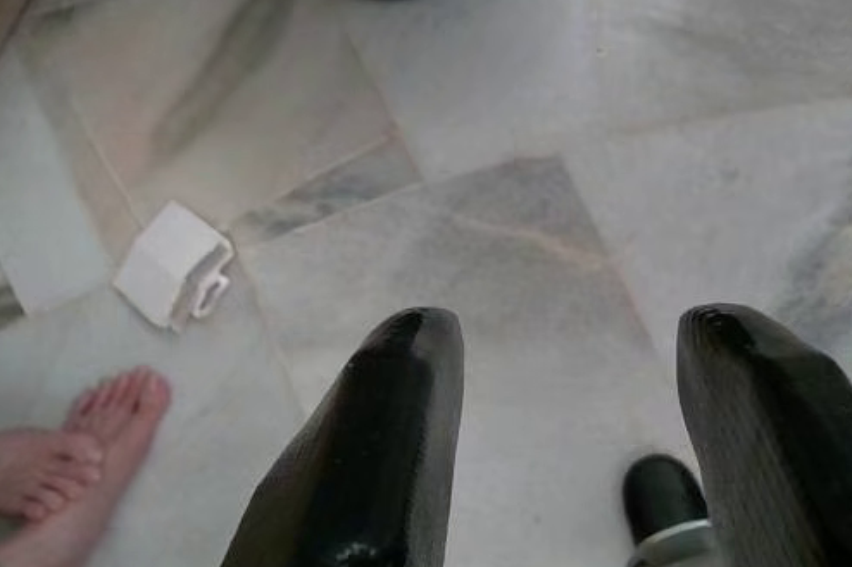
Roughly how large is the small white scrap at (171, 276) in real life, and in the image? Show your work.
Physical span ≈ 11.0 cm
Edges: (142, 316), (210, 226)
Apparent span = √((210 − 142)² + (316 − 226)²) = 113 px
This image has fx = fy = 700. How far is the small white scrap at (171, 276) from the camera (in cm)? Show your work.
Depth = focal length × physical span / apparent span = 700 × 11.0 / 113 = 68.1 cm
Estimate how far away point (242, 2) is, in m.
0.714
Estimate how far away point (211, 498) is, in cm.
67.6
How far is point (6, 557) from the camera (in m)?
0.597
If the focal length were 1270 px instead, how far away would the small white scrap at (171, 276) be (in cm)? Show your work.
Depth = focal length × physical span / apparent span = 1270 × 11.0 / 113 = 123.6 cm
